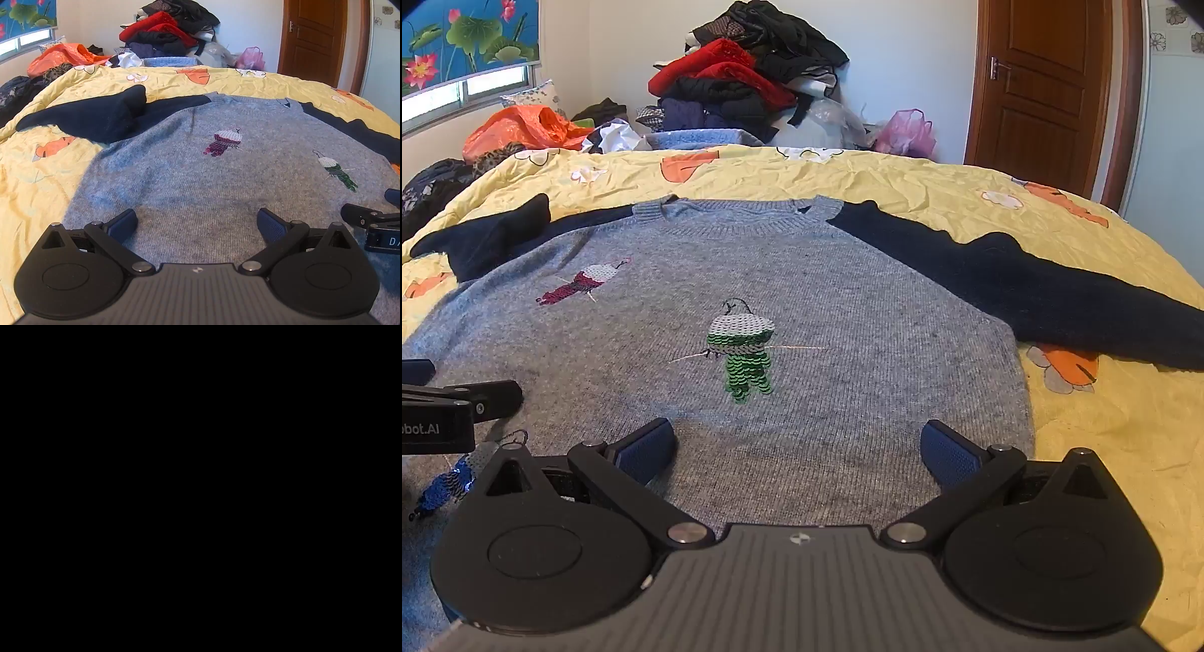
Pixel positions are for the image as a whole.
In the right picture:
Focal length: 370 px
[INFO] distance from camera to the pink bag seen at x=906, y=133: 162.7 cm.
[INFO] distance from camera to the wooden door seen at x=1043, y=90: 143.1 cm.
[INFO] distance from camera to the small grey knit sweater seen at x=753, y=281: 23.5 cm.
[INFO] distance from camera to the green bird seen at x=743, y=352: 18.1 cm.
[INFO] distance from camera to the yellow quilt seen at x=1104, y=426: 13.5 cm.
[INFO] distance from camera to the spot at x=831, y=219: 31.9 cm.
